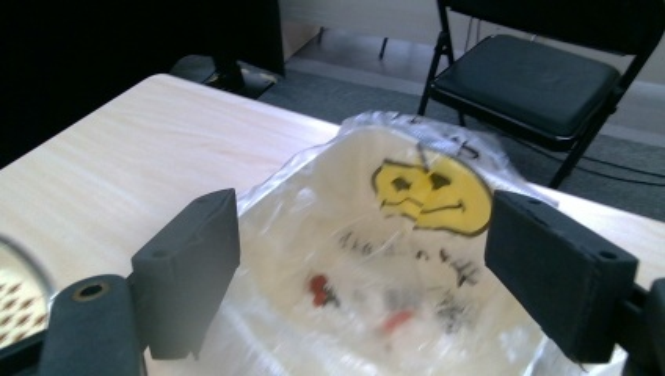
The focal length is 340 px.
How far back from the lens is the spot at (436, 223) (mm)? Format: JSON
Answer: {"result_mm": 254}
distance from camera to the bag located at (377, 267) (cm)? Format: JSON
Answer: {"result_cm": 31.2}
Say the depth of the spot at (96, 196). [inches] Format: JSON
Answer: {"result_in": 16.6}
